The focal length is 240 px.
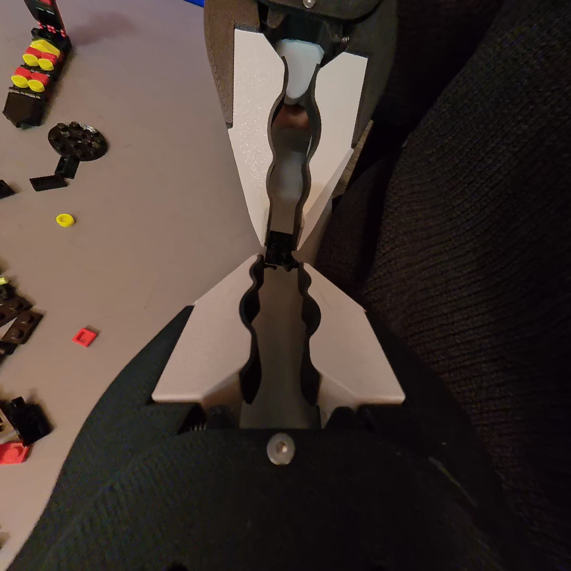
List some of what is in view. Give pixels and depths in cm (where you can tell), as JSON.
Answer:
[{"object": "yellow ring", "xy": [65, 220]}, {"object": "grey table", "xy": [154, 216], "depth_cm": 17.0}, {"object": "long partly built model", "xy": [34, 77], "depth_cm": 16.5}, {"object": "red tile", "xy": [84, 336], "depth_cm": 13.0}, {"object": "round black plate", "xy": [77, 140], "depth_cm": 16.7}]

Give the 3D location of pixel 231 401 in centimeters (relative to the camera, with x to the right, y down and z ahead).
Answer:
(-1.5, 3.3, 6.8)

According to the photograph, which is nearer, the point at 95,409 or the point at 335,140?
the point at 95,409

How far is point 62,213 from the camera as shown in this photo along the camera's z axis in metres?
0.15

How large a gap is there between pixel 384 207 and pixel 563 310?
0.370 feet

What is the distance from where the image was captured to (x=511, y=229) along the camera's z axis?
0.12m

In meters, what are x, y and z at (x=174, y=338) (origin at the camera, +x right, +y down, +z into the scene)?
(-0.037, 0.018, 0.081)

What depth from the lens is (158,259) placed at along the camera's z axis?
0.526 ft

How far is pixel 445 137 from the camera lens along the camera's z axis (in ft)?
0.52

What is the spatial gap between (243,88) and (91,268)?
13.2 cm

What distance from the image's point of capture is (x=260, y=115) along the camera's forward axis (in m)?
0.12

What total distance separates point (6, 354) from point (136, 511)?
13.4 centimetres

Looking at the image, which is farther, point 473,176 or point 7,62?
point 7,62

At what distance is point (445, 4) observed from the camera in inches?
7.38

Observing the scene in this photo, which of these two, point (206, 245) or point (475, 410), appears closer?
point (475, 410)

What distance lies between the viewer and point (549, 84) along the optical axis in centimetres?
11.6

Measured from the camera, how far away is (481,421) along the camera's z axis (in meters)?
0.12

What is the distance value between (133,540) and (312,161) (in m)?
0.15
